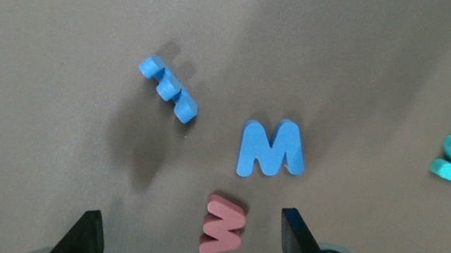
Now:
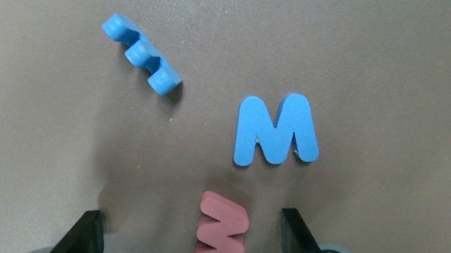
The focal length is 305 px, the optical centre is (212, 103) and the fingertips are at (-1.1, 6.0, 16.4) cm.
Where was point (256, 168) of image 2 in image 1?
[254, 177]
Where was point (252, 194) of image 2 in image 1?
[250, 197]
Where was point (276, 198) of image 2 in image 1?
[269, 201]
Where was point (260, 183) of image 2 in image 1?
[257, 189]
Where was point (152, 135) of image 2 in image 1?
[169, 149]
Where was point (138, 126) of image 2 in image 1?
[158, 141]
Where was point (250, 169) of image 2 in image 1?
[249, 178]
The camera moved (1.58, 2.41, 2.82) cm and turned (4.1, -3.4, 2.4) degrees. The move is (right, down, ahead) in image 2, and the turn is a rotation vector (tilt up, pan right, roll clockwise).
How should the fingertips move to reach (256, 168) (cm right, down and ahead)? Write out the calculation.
Same point in image 1: (254, 177)
Lens distortion: small
Corrected for the turn = (254, 177) rotated by (-4.1, 3.4, -2.4) degrees = (277, 199)
Parallax in y = 199 - 168 = 31 px
Pixels from centre = 199 - 103 = 96 px
Depth = (focal length * move down - pixels from centre * move ahead) / parallax = (305 * 2.41 - 96 * 2.82) / 31 = (735.05 - 270.72) / 31 = 464.33 / 31 = 15.0 cm
Right of the camera = (x - centre x) * depth / focal length = (256 - 212) * 15.0 / 305 = 2.2 cm
Down from the camera = (y - centre y) * depth / focal length = (168 - 103) * 15.0 / 305 = 3.2 cm
From the fingertips = (right, down, depth) - fingertips = (2.2, 3.2, 15.0) - (-1.1, 6.0, 16.4) = (3.3, -2.8, -1.4) cm
Would closing now pinch that exact spot? no
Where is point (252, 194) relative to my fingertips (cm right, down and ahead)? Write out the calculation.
Same point in image 1: (250, 197)
Lens distortion: small
Corrected for the turn = (250, 197) rotated by (-4.1, 3.4, -2.4) degrees = (274, 220)
Parallax in y = 220 - 194 = 26 px
Pixels from centre = 220 - 103 = 117 px
Depth = (focal length * move down - pixels from centre * move ahead) / parallax = (305 * 2.41 - 117 * 2.82) / 26 = (735.05 - 329.94) / 26 = 405.11 / 26 = 15.6 cm
Right of the camera = (x - centre x) * depth / focal length = (252 - 212) * 15.6 / 305 = 2.0 cm
Down from the camera = (y - centre y) * depth / focal length = (194 - 103) * 15.6 / 305 = 4.7 cm
From the fingertips = (right, down, depth) - fingertips = (2.0, 4.7, 15.6) - (-1.1, 6.0, 16.4) = (3.1, -1.3, -0.8) cm
Would closing now pinch that exact spot? maybe
